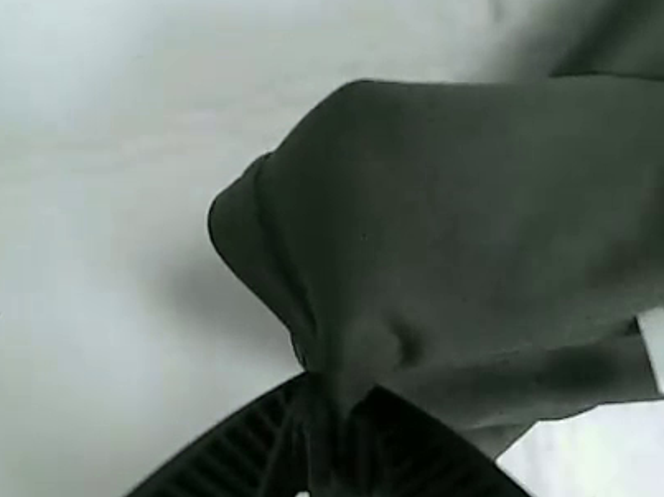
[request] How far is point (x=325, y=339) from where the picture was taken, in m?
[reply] 0.142 metres
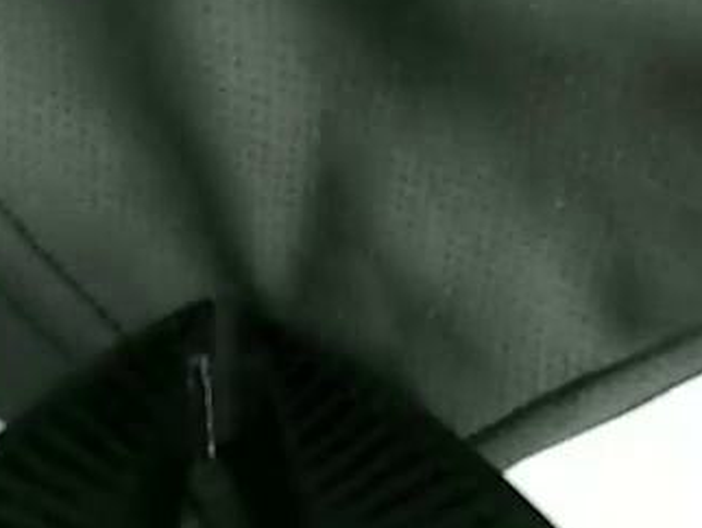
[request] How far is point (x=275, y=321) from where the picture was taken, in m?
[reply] 0.124 metres
